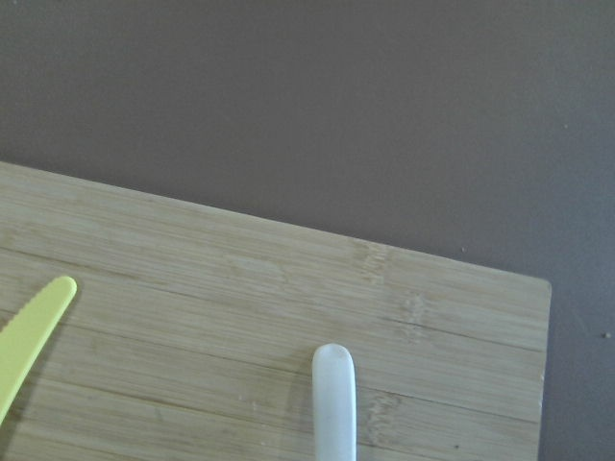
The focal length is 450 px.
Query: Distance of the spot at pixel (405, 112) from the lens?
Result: 23.8 centimetres.
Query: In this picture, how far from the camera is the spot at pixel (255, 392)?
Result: 18.7 centimetres.
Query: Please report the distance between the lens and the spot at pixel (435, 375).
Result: 19.4 centimetres.
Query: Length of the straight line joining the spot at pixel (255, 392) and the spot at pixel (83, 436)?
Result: 7.0 centimetres.
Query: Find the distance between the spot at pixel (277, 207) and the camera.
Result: 22.0 centimetres.
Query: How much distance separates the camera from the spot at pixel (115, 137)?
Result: 22.2 centimetres.
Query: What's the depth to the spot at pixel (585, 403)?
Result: 21.1 centimetres.
